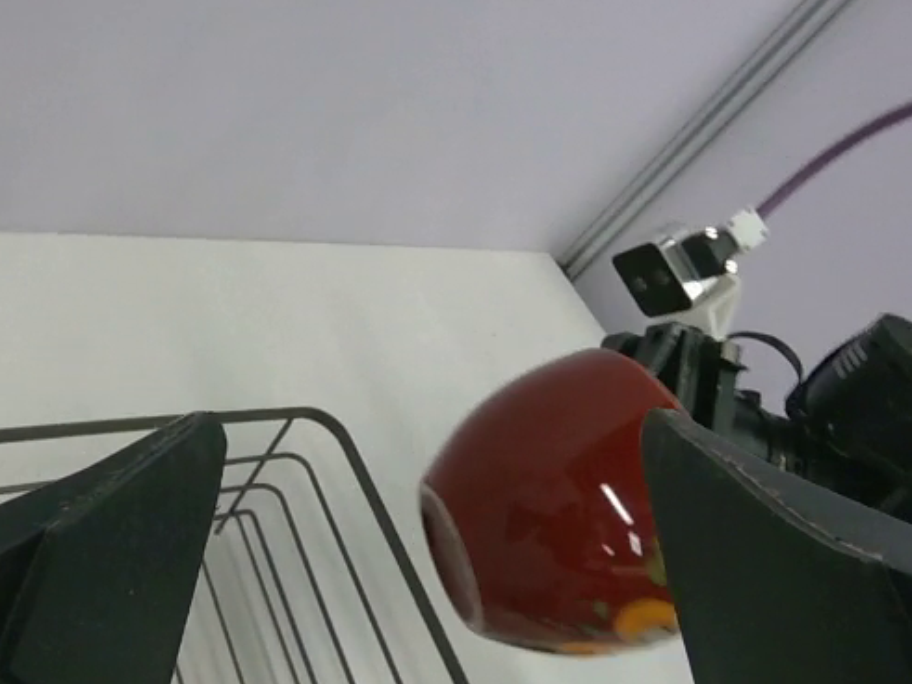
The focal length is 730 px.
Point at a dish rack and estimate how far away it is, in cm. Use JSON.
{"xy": [322, 670], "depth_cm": 43.5}
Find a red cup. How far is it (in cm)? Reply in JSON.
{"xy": [535, 497], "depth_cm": 22.3}
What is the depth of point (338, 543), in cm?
45.1
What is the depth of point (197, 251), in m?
0.602
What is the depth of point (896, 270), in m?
0.729
